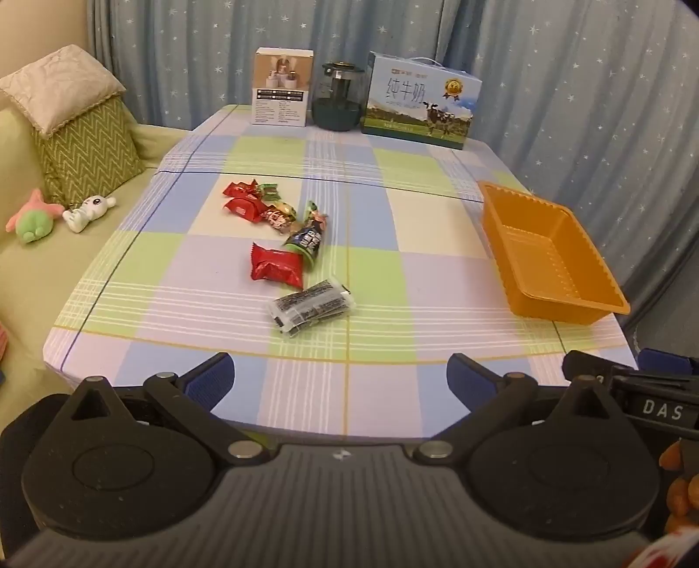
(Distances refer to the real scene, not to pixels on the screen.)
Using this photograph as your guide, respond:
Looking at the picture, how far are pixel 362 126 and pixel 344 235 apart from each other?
1.414 ft

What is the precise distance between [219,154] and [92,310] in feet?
1.329

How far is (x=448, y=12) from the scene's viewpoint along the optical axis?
0.653 m

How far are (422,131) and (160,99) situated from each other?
3.699 feet

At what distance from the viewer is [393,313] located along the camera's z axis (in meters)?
0.371

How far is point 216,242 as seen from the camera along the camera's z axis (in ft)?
1.356

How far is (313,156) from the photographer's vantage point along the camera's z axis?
2.049 feet

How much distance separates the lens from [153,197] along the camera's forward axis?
46.8 cm

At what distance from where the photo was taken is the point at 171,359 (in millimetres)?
287

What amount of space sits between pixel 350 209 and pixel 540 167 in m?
0.822

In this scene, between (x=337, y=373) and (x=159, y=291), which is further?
(x=159, y=291)

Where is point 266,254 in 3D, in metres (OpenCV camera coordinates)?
(-0.086, -0.025, 0.366)

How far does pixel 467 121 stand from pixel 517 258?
0.450 metres

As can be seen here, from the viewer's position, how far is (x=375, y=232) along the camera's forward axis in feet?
1.556

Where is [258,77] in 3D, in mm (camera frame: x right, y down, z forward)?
(-194, -463, 642)

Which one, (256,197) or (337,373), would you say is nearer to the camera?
(337,373)

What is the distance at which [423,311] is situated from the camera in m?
0.379

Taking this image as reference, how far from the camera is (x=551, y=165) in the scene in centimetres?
89.3

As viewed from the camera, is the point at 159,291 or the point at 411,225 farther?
the point at 411,225

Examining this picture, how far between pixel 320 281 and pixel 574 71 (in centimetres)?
101.5

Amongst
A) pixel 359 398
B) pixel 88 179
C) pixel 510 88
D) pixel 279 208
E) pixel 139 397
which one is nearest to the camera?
pixel 139 397

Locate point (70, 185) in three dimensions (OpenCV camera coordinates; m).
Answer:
(-0.985, -0.330, 0.851)

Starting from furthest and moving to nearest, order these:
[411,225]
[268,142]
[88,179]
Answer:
[88,179] → [268,142] → [411,225]
